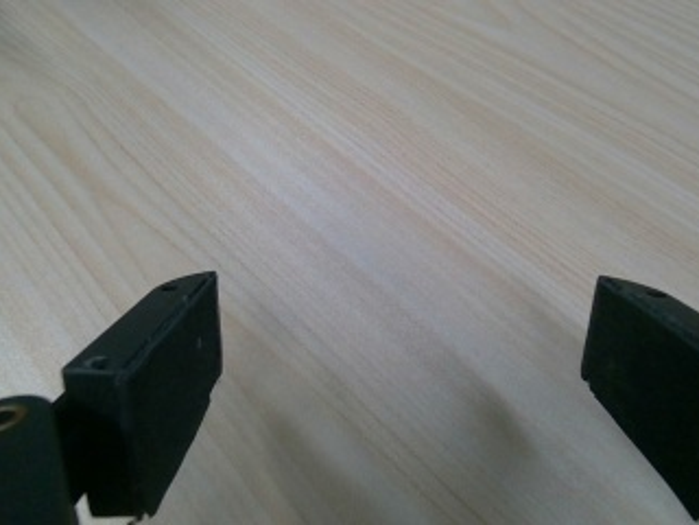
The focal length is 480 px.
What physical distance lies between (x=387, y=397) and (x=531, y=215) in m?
0.08

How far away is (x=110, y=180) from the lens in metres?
0.15

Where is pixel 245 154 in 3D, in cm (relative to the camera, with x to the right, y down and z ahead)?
(-3.4, -3.6, 15.8)

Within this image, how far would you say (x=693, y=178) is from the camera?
0.16m

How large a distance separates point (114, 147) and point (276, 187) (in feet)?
0.18

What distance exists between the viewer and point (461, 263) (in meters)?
0.14

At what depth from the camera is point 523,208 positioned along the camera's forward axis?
6.00 inches

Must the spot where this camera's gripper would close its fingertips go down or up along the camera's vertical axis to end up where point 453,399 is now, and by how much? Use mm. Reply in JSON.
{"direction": "down", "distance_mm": 28}

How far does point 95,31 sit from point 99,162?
0.225 ft

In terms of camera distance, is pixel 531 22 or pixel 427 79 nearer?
pixel 427 79

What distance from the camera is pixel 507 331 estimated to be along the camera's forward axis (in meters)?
0.13

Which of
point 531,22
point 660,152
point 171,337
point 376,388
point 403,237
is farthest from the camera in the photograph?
point 531,22

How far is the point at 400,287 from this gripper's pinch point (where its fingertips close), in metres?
0.02

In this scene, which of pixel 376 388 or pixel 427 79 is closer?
pixel 376 388

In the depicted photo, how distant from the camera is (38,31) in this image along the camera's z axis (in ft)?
0.60

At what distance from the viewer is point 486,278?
139 mm

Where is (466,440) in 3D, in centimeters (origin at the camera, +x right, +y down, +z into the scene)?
(2.9, 4.4, 11.6)

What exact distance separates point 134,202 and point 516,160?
0.13 m

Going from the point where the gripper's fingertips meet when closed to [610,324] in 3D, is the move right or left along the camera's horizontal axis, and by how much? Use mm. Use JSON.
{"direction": "right", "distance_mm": 38}

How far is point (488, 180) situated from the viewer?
158 millimetres

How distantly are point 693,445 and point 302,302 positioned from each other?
0.300ft

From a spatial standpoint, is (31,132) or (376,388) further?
(31,132)

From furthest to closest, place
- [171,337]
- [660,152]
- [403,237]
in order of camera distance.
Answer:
[660,152] > [403,237] > [171,337]

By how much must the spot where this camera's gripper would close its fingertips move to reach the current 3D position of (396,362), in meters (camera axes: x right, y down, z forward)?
(0.002, 0.020, 0.013)

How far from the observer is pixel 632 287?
8.6 cm

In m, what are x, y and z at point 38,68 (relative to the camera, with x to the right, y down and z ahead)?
(-0.114, -0.071, 0.173)

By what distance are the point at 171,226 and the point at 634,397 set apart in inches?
4.89
